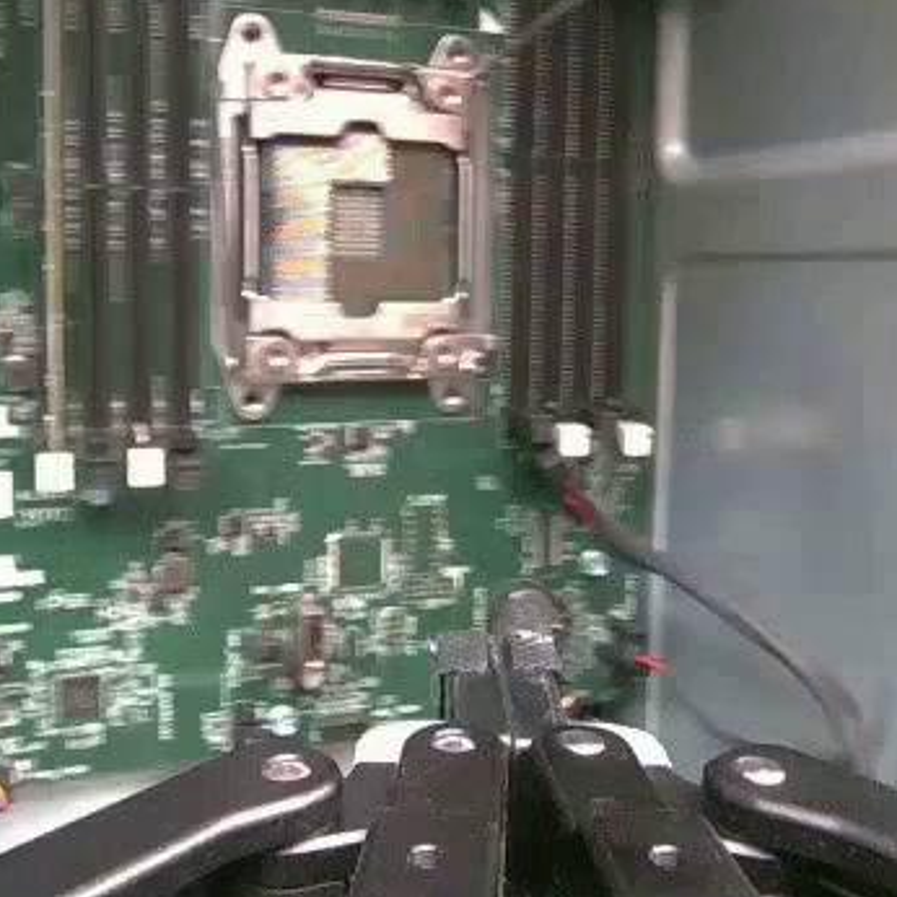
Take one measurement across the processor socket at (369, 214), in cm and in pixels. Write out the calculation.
Actual span ~ 7.1 cm
Endpoints: (214, 217), (489, 212)
Apparent span = sqrt((489 - 214)**2 + (217 - 212)**2) = 275 px
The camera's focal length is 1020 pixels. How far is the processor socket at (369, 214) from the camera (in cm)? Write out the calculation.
Depth = focal length * actual span / apparent span = 1020 * 7.1 / 275 = 26.3 cm
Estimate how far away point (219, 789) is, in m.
0.10
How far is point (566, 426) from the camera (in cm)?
27.2
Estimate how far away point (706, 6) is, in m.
0.27
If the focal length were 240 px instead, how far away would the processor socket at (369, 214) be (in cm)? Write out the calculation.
Depth = focal length * actual span / apparent span = 240 * 7.1 / 275 = 6.2 cm
